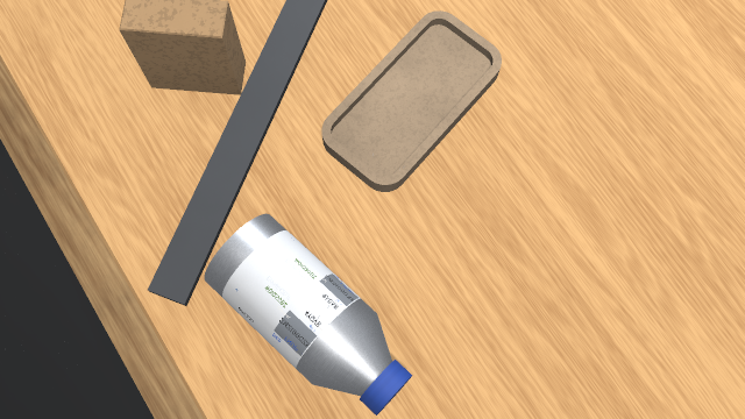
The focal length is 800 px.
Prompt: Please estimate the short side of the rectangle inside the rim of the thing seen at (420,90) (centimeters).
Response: 5.2 centimeters

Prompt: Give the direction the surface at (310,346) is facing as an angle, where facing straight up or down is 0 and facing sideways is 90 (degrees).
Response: 31°

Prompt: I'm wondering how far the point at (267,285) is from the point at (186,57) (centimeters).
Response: 15.3 centimeters

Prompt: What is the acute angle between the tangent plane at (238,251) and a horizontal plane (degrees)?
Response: 8°

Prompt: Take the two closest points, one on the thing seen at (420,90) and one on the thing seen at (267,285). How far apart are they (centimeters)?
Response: 6.1 centimeters

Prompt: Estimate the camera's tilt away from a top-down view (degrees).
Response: 18°

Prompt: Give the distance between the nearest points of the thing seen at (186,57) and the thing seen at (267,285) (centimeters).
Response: 9.6 centimeters

